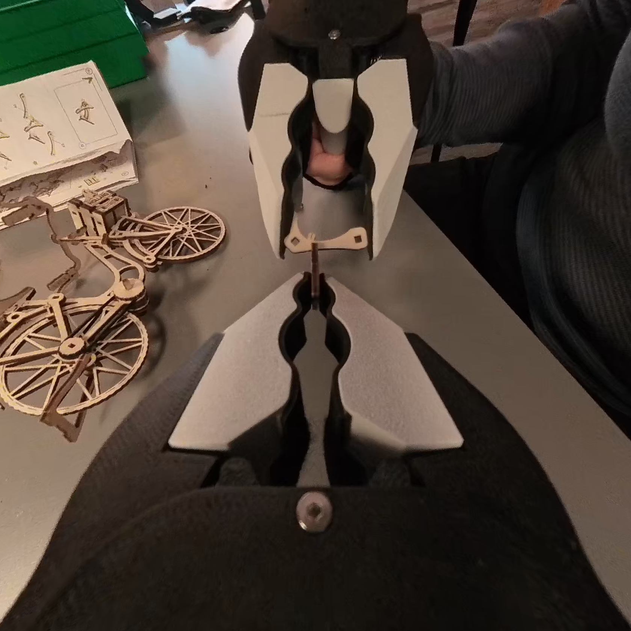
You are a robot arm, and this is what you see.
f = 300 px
**Question:** which is deeper point (326,558) or point (624,68)
**Answer:** Looks like point (624,68).

**Question:** How far is point (326,558) from point (510,211)?
**Answer:** Straight line: 32.9 cm.

**Question:** Which of these is closer to the viewer: point (80,188) or point (471,451)?
**Answer:** Going with point (471,451).

**Question:** Camera distance of point (25,536)?
**Answer:** It's roughly 14.9 cm from the lens.

**Question:** I want to know how far point (391,59) is from the camera.
**Answer:** Point (391,59) sits about 14.6 cm away.

